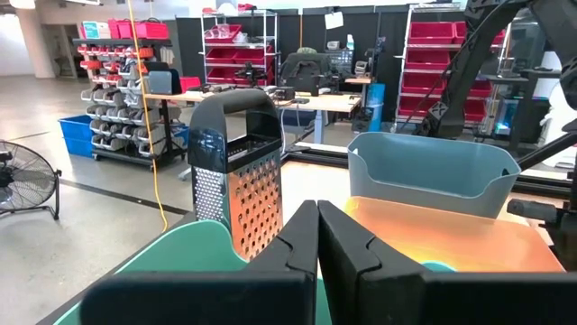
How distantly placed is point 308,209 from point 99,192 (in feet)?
9.545

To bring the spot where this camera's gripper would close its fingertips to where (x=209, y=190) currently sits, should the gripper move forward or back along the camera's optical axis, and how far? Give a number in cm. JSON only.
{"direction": "forward", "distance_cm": 19.8}

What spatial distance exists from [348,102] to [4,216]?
2.717 m

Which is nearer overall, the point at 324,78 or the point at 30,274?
the point at 30,274

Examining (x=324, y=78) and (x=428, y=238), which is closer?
(x=428, y=238)

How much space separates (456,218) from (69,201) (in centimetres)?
280.1

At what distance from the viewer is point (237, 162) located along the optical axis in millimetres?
303

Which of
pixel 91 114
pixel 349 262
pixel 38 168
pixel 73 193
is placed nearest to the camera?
pixel 349 262

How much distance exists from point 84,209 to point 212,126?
249.5 centimetres

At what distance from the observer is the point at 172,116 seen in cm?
305.1

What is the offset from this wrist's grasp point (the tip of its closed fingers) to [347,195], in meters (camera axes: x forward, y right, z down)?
(0.521, 0.112, 0.045)

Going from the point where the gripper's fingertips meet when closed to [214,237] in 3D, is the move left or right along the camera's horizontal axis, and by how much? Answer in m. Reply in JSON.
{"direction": "left", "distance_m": 0.089}

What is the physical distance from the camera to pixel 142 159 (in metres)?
2.881

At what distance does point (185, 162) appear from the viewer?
3152 millimetres

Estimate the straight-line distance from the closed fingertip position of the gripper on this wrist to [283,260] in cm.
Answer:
4.8

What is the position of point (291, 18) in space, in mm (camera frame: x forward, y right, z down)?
(4726, 13, -2389)

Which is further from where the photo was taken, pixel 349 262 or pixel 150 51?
pixel 150 51

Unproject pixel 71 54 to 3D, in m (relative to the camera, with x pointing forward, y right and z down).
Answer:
(5.232, -3.974, -2.009)

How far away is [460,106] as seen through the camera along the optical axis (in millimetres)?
623

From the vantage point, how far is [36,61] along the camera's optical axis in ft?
16.467

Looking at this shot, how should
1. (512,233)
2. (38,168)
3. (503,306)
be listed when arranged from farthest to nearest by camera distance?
1. (38,168)
2. (512,233)
3. (503,306)

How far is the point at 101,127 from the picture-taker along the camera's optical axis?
3005mm

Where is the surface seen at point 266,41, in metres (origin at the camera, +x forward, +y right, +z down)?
(4.878, -0.410, -2.068)

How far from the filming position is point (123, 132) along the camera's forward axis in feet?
9.564

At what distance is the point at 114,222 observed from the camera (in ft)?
6.834

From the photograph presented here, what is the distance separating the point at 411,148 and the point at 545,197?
31.7cm

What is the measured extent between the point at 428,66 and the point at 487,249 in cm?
423.8
